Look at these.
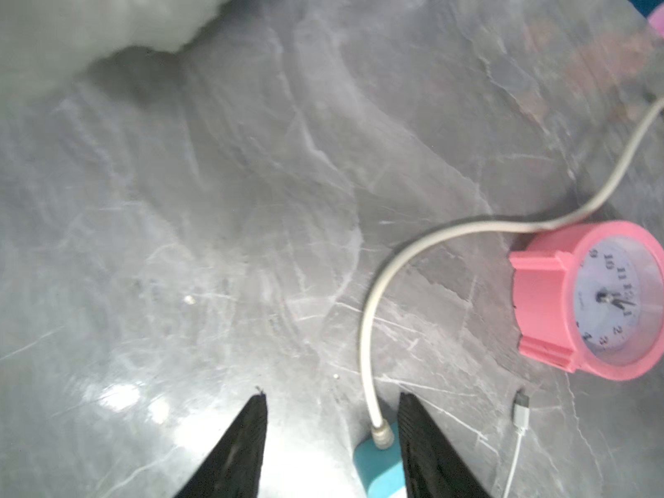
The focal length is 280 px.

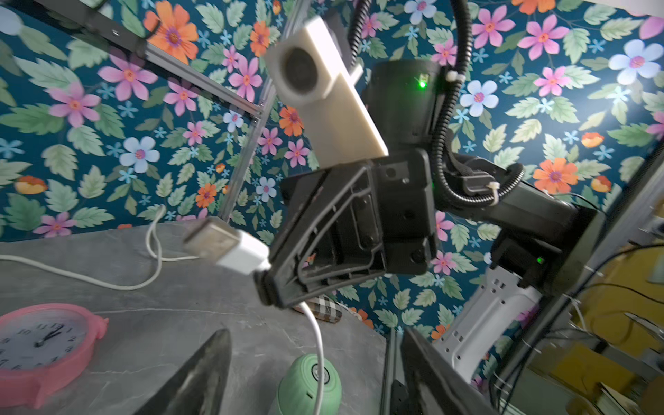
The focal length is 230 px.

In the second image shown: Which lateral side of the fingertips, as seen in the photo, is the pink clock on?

left

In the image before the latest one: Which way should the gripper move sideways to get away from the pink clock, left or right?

left

